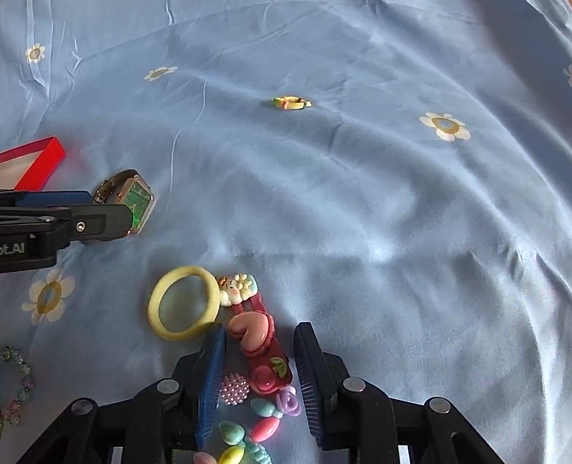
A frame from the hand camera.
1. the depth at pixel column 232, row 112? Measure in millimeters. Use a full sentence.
Looking through the camera, pixel column 232, row 112 is about 223 millimeters away.
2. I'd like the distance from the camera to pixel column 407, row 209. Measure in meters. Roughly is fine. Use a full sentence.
From the lens, pixel column 407, row 209 is about 0.15 meters away.
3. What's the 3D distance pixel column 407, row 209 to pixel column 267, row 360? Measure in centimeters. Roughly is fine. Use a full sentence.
The distance of pixel column 407, row 209 from pixel column 267, row 360 is about 11 centimeters.
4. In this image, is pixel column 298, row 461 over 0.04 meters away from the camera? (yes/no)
yes
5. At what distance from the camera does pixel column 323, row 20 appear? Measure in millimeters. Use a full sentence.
The z-distance from the camera to pixel column 323, row 20 is 309 millimeters.
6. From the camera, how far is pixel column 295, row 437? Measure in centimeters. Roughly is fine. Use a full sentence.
Pixel column 295, row 437 sits 9 centimeters from the camera.
